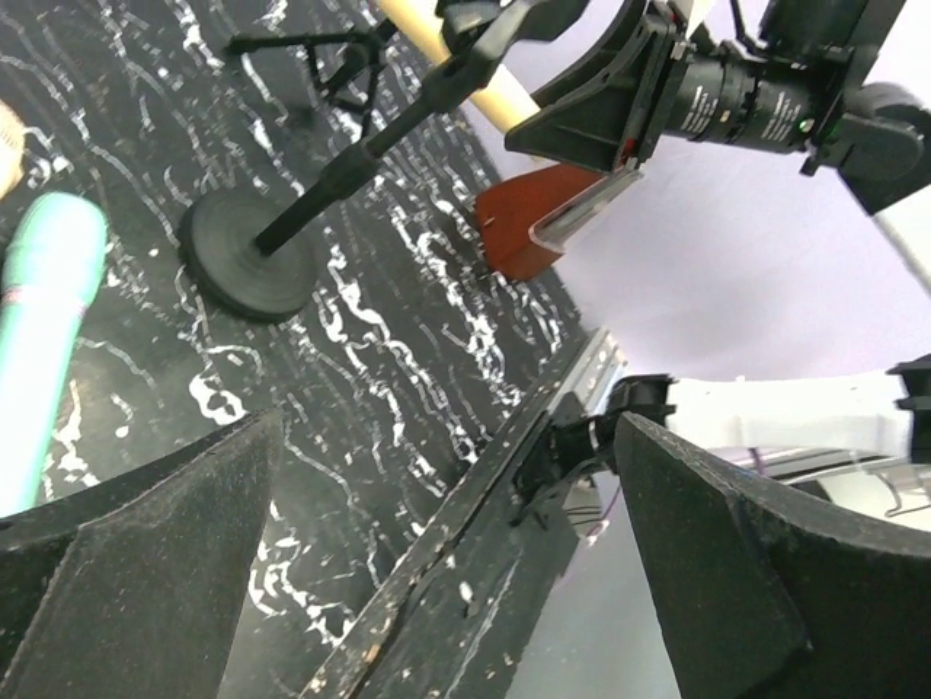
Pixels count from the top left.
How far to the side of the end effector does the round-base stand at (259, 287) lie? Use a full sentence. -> Lining my fingers up with the round-base stand takes a sideways move of 14.2 cm to the left.
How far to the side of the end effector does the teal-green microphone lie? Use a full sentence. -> Lining my fingers up with the teal-green microphone takes a sideways move of 20.9 cm to the left.
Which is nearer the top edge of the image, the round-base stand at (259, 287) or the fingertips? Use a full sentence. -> The round-base stand at (259, 287) is closer to the top edge than the fingertips.
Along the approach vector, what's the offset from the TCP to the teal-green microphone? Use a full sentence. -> Moving straight along its axis, the tool tip reaches the level of the teal-green microphone after 14.1 cm.
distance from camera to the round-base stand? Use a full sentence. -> Seen from the camera, the round-base stand lies at a depth of 41.7 cm.
